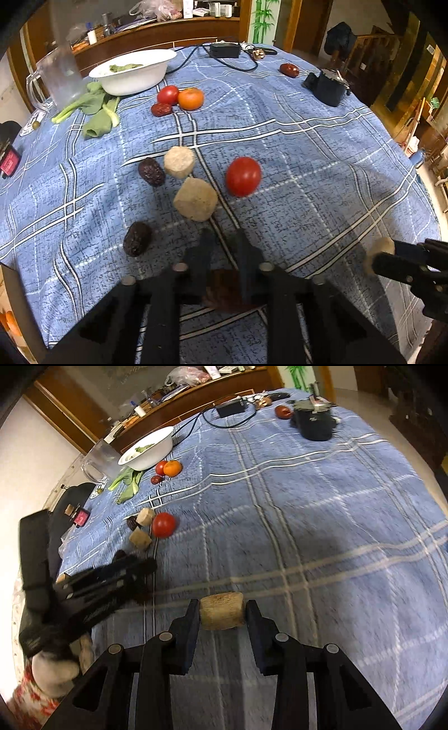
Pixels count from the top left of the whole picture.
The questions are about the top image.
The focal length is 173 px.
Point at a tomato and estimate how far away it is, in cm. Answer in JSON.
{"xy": [242, 176], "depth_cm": 13.0}
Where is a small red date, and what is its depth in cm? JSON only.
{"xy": [161, 109], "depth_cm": 18.8}
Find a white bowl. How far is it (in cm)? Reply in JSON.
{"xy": [134, 74], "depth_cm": 17.9}
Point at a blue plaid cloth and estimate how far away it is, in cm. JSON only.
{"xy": [308, 168], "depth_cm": 15.8}
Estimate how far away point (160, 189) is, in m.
0.14
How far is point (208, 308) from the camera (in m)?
0.10
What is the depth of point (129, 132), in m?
0.17
